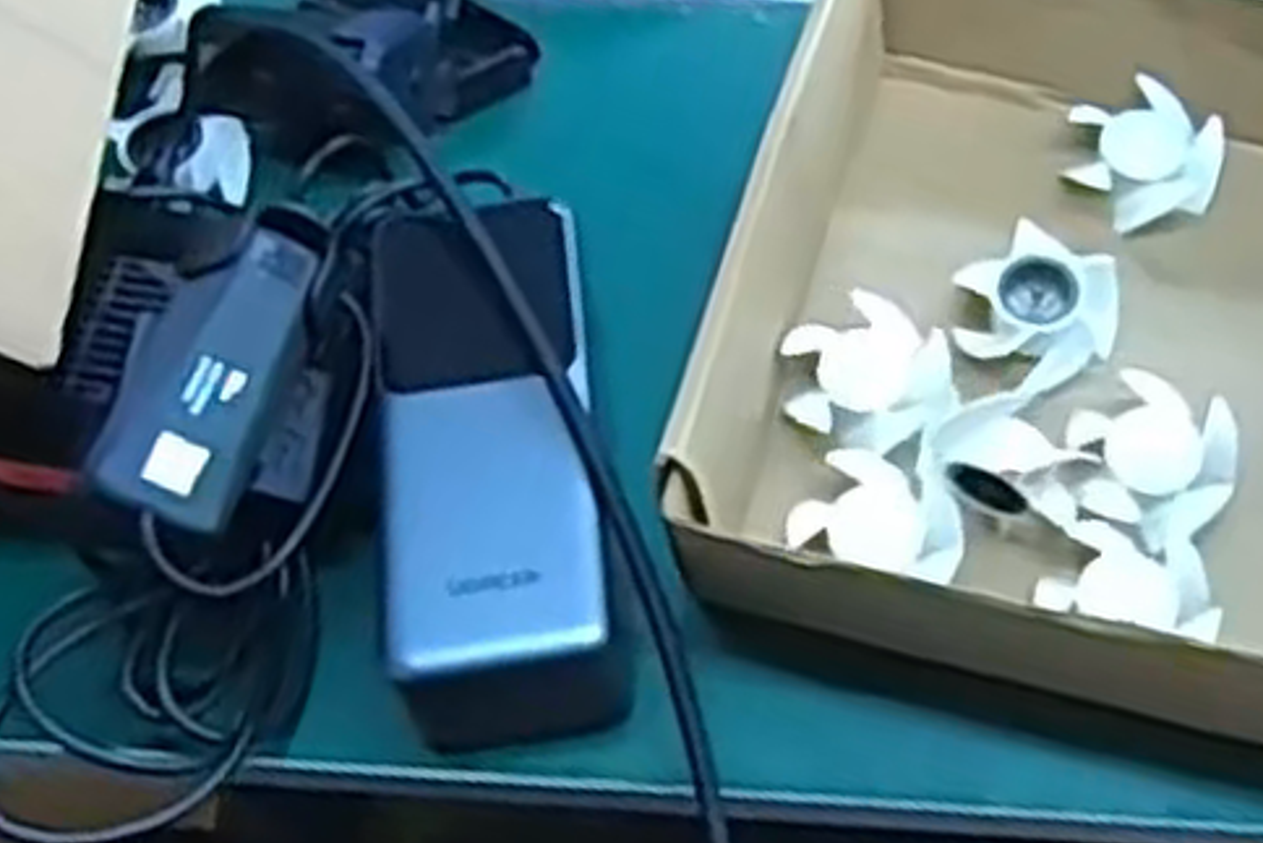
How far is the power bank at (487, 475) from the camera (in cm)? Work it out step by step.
Edges: (431, 210), (501, 749)
Physical size ≈ 13.8 cm
Size in pixels = √((501 - 431)² + (749 - 210)²) = 544 px
Focal length ≈ 1780 px
Distance = focal length · physical size / size in pixels = 1780 · 13.8 / 544 = 45.2 cm
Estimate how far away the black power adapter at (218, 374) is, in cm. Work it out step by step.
Edges: (275, 212), (148, 518)
Physical size ≈ 7.7 cm
Size in pixels = √((275 - 148)² + (518 - 212)²) = 331 px
Distance = focal length · physical size / size in pixels = 1780 · 7.7 / 331 = 41.4 cm
